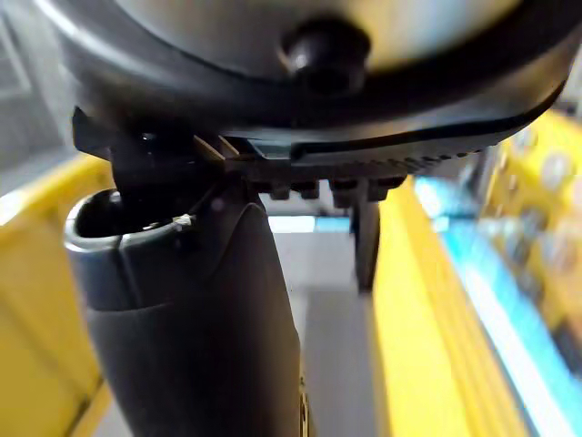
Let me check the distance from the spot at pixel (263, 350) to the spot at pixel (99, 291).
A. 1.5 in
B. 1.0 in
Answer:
A
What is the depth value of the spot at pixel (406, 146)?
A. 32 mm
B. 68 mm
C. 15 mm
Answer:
B
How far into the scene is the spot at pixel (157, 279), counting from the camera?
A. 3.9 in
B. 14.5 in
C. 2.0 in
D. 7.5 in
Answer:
C
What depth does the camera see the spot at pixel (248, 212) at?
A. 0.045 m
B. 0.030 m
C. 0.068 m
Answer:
C
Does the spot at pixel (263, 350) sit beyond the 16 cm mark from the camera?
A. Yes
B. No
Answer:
B
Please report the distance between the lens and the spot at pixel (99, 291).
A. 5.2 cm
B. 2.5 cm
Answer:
A
